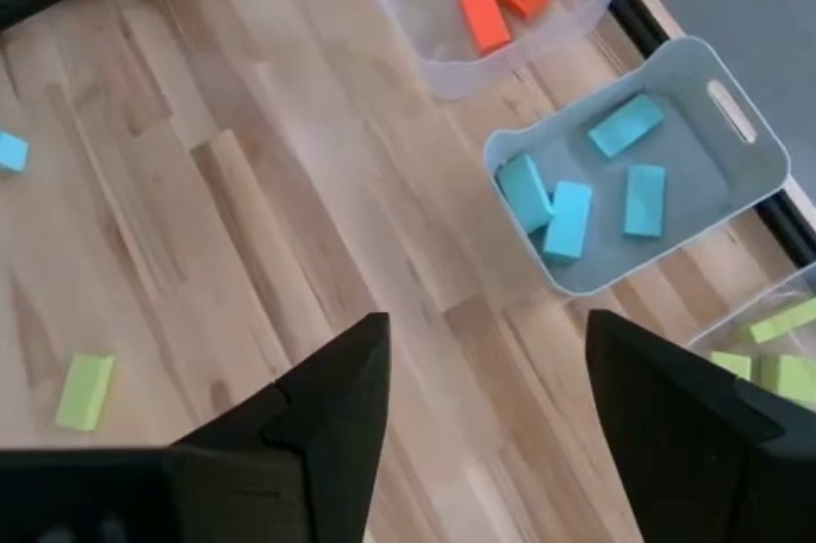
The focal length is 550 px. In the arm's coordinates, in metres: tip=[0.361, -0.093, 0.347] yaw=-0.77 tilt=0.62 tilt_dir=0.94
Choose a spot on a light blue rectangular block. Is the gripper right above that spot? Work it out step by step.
Light blue rectangular block: pixel (562, 245)
Where the gripper would land: (498, 370)
Error right in the image: about 0.052 m
Error up in the image: about 0.096 m
Image right, in the arm's axes = (cos(yaw), sin(yaw)) = (cos(-0.77), sin(-0.77)) = (0.718, -0.696)
Image up, in the arm's axes = (-sin(yaw), cos(yaw)) = (0.696, 0.718)
Move = error right * image right + error up * image up = 0.052 * (0.718, -0.696) + 0.096 * (0.696, 0.718) = (0.104, 0.033) m
Goal = tip + move = (0.361, -0.093) + (0.104, 0.033) = (0.465, -0.060) m
Distance to move = sqrt(0.104^2 + 0.033^2) = 0.109 m
Lined up (within 0.02 m)? 0.109 >= 0.02, so no
